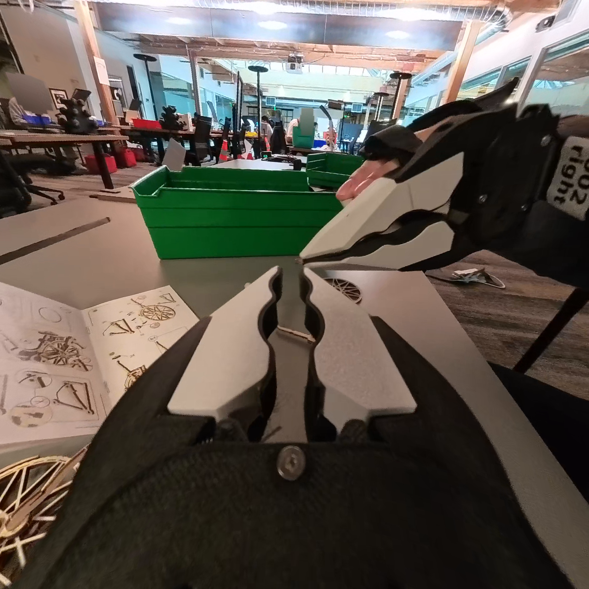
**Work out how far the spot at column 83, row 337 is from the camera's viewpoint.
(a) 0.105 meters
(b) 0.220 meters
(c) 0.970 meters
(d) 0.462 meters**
(b)

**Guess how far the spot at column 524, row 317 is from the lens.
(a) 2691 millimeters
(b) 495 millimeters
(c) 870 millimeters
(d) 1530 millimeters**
(d)

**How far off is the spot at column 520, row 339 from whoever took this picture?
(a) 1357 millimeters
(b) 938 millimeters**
(a)

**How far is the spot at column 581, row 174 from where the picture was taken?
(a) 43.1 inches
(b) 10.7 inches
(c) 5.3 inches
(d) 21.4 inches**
(c)

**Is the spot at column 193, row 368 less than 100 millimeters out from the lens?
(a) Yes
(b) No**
(a)

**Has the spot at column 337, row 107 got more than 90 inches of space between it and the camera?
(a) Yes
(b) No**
(a)

